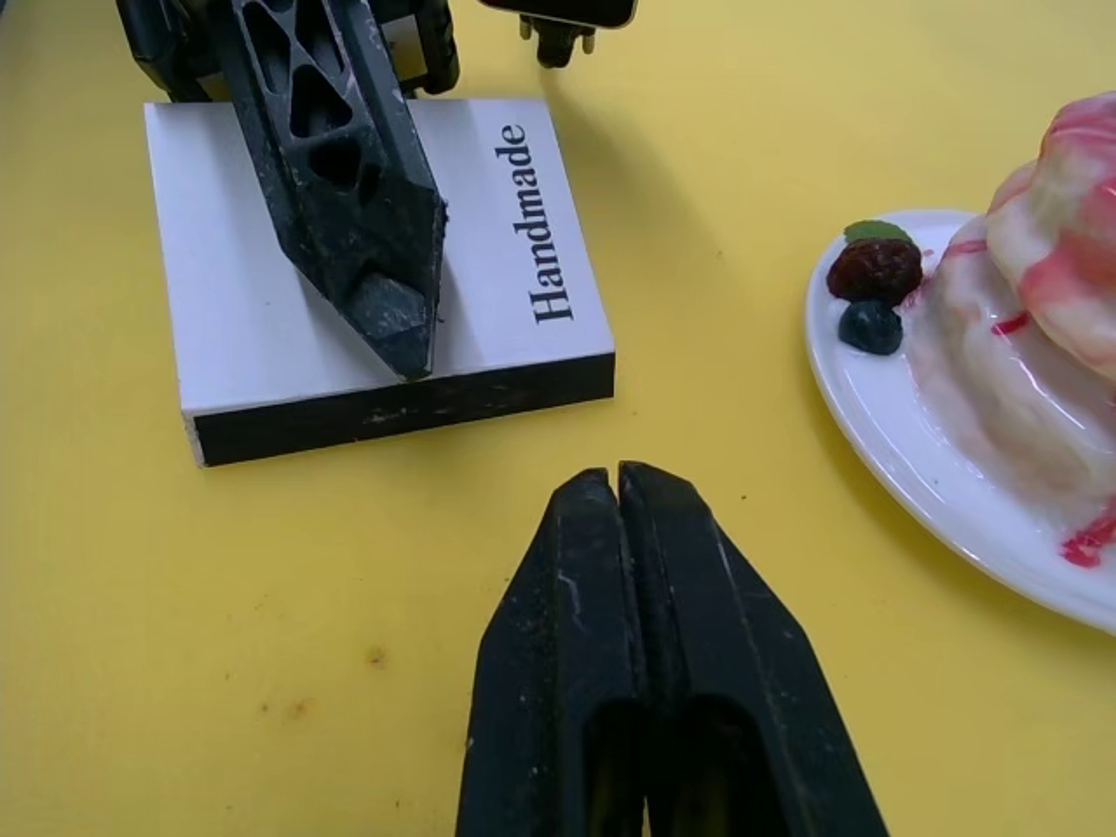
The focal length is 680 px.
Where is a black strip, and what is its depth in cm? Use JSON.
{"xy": [374, 414], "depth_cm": 13.0}
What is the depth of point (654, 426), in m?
0.148
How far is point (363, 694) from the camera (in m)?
0.109
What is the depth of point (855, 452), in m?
0.155
